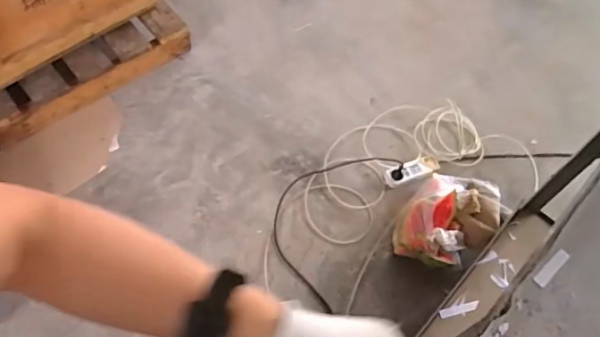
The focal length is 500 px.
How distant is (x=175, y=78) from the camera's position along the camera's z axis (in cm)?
177.5

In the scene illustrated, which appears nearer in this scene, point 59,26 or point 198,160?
point 59,26

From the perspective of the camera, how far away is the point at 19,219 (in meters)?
0.328

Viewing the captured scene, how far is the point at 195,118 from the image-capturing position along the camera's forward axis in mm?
1739

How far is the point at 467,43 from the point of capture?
202.6 centimetres

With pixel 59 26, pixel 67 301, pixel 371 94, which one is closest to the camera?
pixel 67 301

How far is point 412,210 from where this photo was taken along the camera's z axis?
57.83 inches

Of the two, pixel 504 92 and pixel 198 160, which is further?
pixel 504 92

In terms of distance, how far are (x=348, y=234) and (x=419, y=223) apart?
22.0cm

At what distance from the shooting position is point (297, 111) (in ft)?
5.772

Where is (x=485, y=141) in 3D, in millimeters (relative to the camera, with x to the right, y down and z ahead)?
(649, -95, 1753)

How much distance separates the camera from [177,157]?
1.679 m

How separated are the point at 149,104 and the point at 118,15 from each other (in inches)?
12.05

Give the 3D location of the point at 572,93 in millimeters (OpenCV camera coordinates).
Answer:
(989, -274, 1815)

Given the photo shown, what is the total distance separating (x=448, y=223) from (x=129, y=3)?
119.3cm

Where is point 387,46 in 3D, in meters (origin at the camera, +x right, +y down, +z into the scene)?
(0.345, -0.482, 1.981)

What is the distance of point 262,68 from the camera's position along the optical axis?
1.857m

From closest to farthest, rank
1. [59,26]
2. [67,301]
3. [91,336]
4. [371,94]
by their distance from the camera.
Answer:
[67,301] → [91,336] → [59,26] → [371,94]

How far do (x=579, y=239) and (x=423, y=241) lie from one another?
2.825ft

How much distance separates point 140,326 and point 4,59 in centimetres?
132.6

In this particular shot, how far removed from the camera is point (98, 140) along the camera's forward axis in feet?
5.366

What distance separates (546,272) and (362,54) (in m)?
1.516

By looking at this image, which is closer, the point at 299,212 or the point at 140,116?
the point at 299,212
